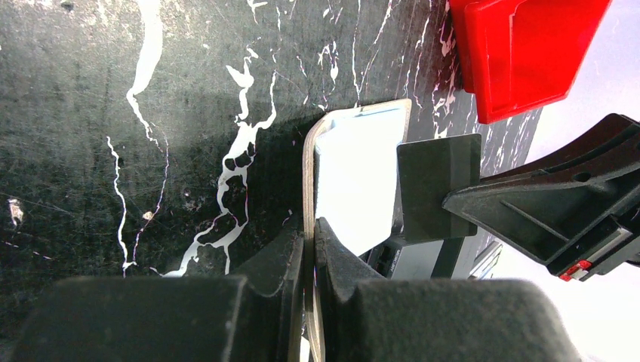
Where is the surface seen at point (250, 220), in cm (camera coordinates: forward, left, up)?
(15.8, 3.1, -1.8)

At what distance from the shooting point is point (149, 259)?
126mm

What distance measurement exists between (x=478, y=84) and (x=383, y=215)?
0.435 ft

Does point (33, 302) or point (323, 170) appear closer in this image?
point (33, 302)

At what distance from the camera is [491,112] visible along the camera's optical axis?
0.907ft

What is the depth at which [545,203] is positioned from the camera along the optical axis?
21.5cm

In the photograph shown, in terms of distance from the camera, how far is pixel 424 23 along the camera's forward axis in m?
0.219

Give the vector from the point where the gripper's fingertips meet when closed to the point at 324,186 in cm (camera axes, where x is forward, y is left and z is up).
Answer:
(2.3, -0.8, 1.6)

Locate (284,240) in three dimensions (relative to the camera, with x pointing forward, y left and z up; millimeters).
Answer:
(106, 10, -19)

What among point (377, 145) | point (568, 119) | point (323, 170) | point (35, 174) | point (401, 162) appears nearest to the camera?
point (35, 174)

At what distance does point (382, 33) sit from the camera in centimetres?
18.9

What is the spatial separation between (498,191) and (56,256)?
0.772ft

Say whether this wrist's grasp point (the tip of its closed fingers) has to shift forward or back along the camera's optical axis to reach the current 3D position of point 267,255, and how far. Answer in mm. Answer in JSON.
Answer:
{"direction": "back", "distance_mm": 55}

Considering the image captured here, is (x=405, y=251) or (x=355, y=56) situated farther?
(x=405, y=251)

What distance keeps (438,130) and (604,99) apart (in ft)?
1.766

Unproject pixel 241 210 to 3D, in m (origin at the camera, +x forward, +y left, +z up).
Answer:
(0.153, 0.034, -0.012)

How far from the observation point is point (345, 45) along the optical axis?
0.555 ft

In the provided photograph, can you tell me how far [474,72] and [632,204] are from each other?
0.431ft

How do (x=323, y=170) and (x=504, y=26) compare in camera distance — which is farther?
(x=504, y=26)

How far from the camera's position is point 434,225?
241 millimetres

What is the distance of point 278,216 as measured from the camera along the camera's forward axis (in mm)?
173

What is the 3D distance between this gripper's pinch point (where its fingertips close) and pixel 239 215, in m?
0.033

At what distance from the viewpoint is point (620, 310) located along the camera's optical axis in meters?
0.635

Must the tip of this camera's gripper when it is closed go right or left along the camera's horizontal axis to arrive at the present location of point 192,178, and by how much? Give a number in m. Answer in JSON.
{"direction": "left", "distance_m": 0.046}

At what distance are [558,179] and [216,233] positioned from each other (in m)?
0.209

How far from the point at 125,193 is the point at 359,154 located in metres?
0.124

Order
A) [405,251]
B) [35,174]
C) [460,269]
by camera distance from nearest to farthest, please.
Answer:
[35,174] < [405,251] < [460,269]
